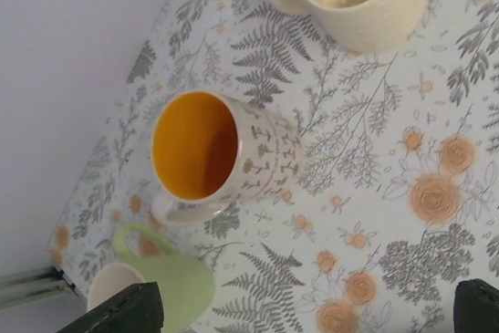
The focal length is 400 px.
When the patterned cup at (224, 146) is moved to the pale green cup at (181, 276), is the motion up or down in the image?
down
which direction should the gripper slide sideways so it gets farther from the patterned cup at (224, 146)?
right
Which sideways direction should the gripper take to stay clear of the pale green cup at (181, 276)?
right
